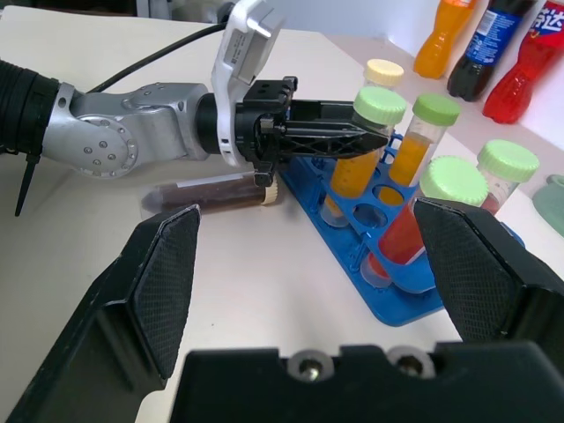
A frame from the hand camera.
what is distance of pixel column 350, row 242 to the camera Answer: 29.0 centimetres.
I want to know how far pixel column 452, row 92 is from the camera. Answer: 62.0 centimetres.
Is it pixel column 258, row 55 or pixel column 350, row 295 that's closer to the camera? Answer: Pixel column 258, row 55.
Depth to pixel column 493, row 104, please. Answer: 56.7 centimetres.
